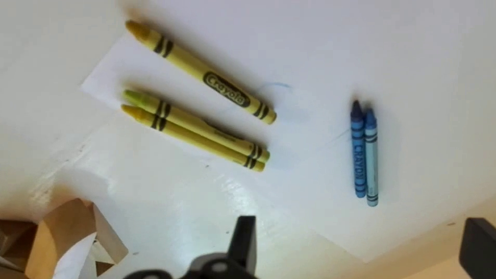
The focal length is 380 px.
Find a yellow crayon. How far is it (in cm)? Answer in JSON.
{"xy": [199, 70], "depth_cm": 19.1}
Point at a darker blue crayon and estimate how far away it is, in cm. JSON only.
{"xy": [358, 156], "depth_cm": 25.1}
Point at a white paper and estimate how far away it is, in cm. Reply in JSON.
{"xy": [470, 105], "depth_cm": 24.0}
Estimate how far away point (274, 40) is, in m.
0.192
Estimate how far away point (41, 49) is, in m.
0.180
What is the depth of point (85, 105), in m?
0.205
